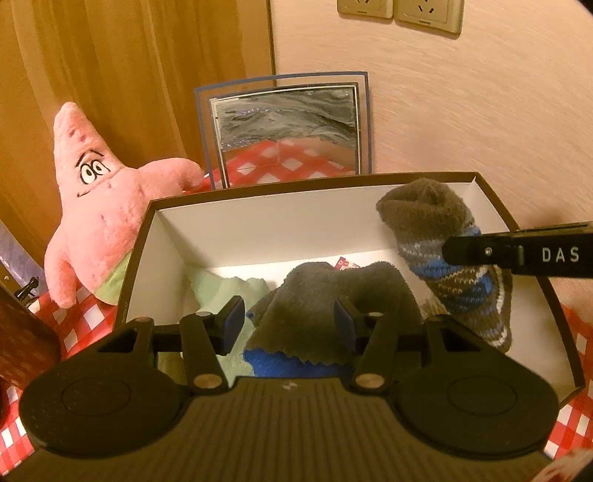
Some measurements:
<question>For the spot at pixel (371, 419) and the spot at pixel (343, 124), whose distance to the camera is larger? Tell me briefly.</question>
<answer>Probably the spot at pixel (343, 124).</answer>
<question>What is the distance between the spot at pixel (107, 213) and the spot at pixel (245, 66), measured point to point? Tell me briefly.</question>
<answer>They're about 0.32 m apart.</answer>
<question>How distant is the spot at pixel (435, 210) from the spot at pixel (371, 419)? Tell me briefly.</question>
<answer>Roughly 0.14 m in a straight line.</answer>
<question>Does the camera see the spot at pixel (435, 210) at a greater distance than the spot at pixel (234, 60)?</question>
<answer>No.</answer>
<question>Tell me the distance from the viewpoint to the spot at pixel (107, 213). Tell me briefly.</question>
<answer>About 0.22 m from the camera.</answer>
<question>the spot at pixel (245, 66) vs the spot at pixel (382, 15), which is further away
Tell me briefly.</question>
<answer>Probably the spot at pixel (245, 66).</answer>
